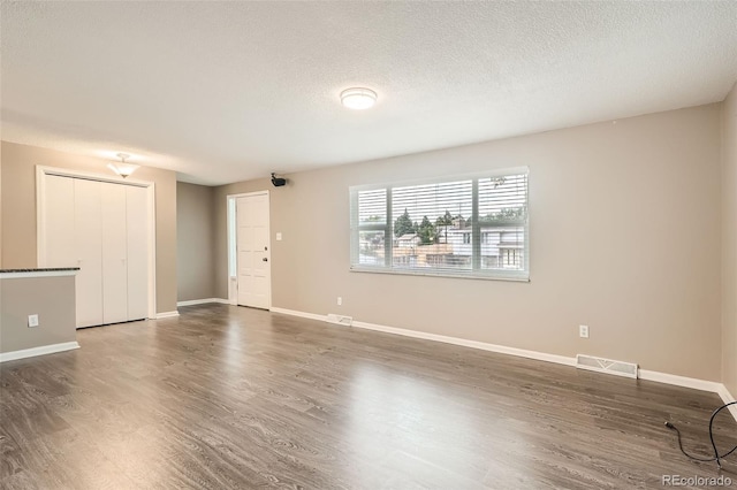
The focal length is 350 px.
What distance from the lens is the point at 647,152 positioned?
3.17 meters

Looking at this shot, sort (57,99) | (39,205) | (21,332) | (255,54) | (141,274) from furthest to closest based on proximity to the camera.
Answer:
(141,274), (39,205), (21,332), (57,99), (255,54)

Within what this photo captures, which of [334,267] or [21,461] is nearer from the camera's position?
[21,461]

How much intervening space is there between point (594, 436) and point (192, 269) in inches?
277

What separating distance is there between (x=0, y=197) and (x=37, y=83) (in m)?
2.52

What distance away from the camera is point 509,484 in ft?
5.80

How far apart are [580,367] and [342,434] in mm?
2561

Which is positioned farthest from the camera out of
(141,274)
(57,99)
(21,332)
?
(141,274)

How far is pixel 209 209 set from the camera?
24.2 ft

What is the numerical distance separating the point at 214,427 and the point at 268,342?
80.1 inches

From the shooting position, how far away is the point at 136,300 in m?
5.53

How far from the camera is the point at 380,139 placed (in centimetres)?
402

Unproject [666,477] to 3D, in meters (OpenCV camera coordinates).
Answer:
(1.56, 1.22, 1.82)

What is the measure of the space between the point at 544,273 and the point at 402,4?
9.83 feet

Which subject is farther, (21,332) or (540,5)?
(21,332)

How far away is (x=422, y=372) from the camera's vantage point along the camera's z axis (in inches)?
132

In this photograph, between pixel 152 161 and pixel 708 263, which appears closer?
pixel 708 263

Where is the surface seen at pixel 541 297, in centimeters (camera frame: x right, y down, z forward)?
(185, 56, 371)

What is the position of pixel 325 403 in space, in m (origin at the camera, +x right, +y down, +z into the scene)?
(-0.33, 1.21, 2.67)

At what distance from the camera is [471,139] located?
400 centimetres

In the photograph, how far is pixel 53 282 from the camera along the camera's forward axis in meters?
3.99

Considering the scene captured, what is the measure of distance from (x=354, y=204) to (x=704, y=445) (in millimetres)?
4308

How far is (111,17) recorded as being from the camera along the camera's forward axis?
1.85 meters
